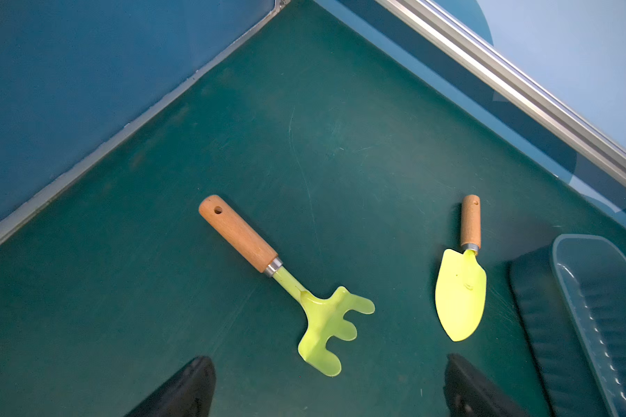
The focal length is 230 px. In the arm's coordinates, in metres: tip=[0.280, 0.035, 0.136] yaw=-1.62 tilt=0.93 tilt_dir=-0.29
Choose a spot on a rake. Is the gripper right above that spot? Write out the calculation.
Rake: at (318, 317)
Where the gripper would land: (284, 344)
Offset right in the picture: about 0.028 m
Offset up in the picture: about 0.020 m
Picture right, in the arm's axes = (cos(yaw), sin(yaw)) = (cos(-1.62), sin(-1.62)) = (-0.049, -0.999)
Picture up, in the arm's axes = (-sin(yaw), cos(yaw)) = (0.999, -0.049)
Move = offset right * picture right + offset up * picture up = 0.028 * (-0.049, -0.999) + 0.020 * (0.999, -0.049) = (0.019, -0.029) m
New position = tip + move = (0.280, 0.035) + (0.019, -0.029) = (0.299, 0.006) m
Length of the move = sqrt(0.019^2 + (-0.029)^2) = 0.035 m
Lined up (within 0.02 m)? 0.035 >= 0.02, so no
